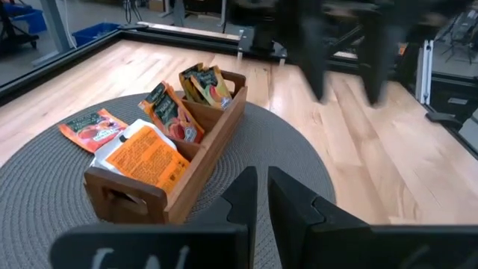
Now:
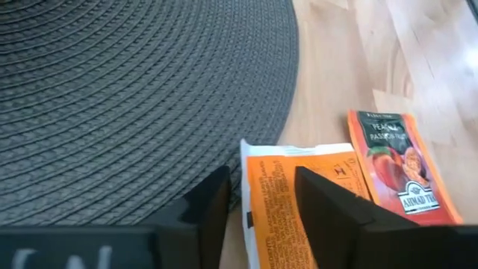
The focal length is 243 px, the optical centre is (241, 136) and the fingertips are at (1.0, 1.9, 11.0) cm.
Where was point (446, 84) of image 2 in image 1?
[451, 210]
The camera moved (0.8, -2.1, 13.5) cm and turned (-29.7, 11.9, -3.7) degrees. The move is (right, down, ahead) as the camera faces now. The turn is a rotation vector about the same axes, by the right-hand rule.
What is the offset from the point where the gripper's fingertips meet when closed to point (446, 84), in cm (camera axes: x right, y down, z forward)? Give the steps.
Same point in image 1: (451, 210)
Lens distortion: small
Corrected for the turn = (451, 210) rotated by (29.7, -11.9, 3.7) degrees = (371, 89)
Parallax in x = 371 − 446 = -75 px
Pixels from centre = 371 − 241 = 130 px
Depth = (focal length × move right − pixels from centre × move ahead) ÷ parallax = (243 × 0.8 − 130 × 13.5) ÷ (-75) = (194.4 − 1755) ÷ (-75) = -1560.6 ÷ (-75) = 20.8 cm
Right of the camera ≈ 17.8 cm
Down from the camera ≈ -4.5 cm
Offset = (right, down, depth) − fingertips = (17.8, -4.5, 20.8) − (1.0, 1.9, 11.0) = (16.8, -6.4, 9.8) cm
Is that point where the fingertips would close? no
